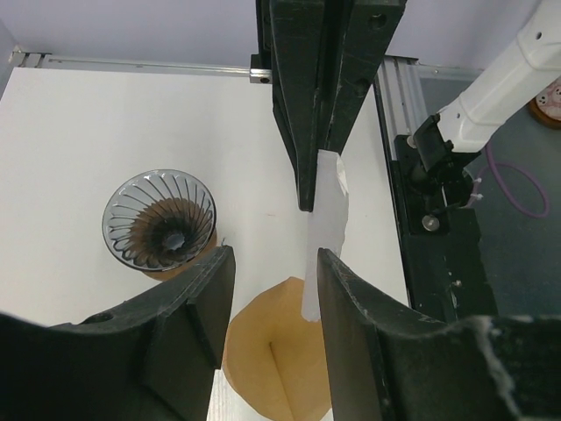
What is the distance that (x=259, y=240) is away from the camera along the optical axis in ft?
1.791

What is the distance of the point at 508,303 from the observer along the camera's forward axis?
54.1 cm

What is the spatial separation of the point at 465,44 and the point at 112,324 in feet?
2.778

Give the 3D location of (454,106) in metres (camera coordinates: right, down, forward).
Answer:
(0.229, -0.144, 0.458)

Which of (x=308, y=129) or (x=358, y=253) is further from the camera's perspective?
(x=358, y=253)

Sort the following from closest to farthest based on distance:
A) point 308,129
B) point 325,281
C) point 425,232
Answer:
point 325,281
point 308,129
point 425,232

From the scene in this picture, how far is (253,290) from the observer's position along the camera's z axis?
51.4 centimetres

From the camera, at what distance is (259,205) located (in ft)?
1.872

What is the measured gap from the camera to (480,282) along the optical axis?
547mm

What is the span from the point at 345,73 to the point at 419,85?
2.092ft

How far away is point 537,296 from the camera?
1.804 feet

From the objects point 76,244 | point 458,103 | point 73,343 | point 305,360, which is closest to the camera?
point 73,343

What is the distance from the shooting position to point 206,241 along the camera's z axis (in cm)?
33.6

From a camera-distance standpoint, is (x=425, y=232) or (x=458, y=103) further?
(x=425, y=232)

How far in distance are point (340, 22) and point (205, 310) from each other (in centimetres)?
13.5

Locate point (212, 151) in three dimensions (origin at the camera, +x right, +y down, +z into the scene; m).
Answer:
(-0.126, -0.110, 0.605)

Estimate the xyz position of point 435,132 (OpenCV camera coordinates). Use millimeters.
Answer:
(217, -118, 492)

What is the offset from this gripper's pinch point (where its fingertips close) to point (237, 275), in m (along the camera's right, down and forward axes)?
(-0.066, 0.078, 0.371)

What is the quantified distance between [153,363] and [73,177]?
60.4 cm

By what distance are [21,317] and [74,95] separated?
397 mm

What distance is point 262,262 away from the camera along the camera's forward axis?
1.746 feet

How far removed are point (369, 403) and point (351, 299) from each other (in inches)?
1.11

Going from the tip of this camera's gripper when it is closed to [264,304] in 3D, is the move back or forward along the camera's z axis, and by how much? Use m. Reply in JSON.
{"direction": "forward", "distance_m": 0.138}

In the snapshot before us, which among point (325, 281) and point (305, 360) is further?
point (305, 360)

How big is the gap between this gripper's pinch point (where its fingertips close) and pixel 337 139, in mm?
77

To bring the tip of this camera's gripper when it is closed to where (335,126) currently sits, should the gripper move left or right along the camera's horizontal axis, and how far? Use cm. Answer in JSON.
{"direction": "right", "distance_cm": 3.2}

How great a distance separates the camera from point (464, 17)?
25.66 inches
